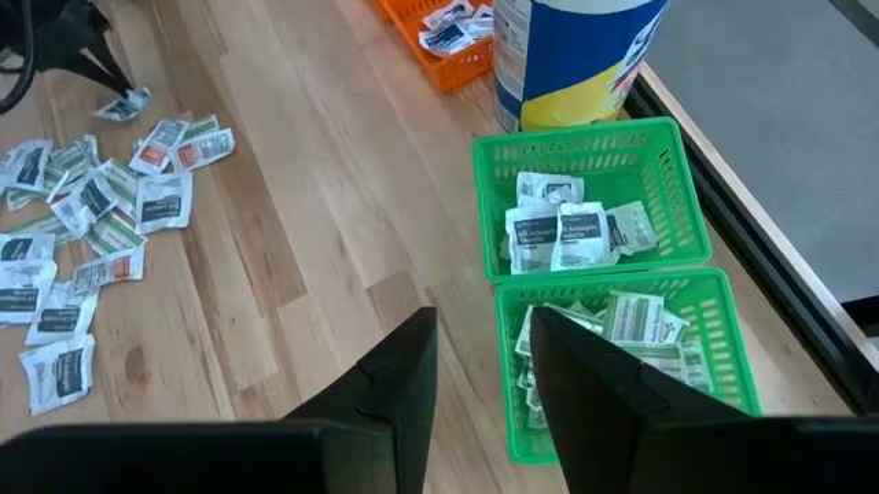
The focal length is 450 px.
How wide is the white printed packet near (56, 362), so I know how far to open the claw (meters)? 0.053 meters
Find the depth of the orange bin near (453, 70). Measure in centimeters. 39.0 centimeters
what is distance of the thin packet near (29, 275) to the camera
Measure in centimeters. 38.8 centimeters
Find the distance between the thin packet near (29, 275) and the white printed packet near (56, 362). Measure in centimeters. 8.8 centimeters
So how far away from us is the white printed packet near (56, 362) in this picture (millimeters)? 364 millimeters
